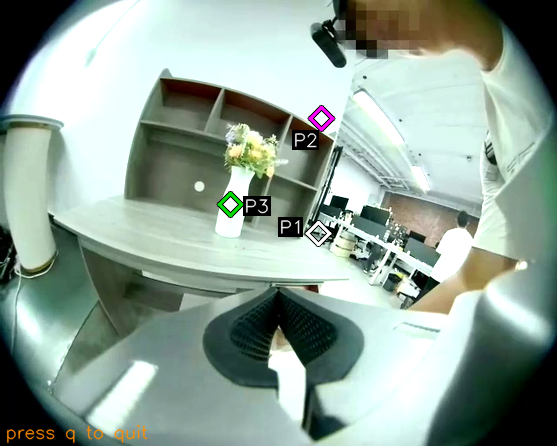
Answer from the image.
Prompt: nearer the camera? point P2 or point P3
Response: Point P3

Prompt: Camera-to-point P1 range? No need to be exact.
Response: ~3.9 meters

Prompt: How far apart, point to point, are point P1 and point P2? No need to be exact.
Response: ~3.6 meters

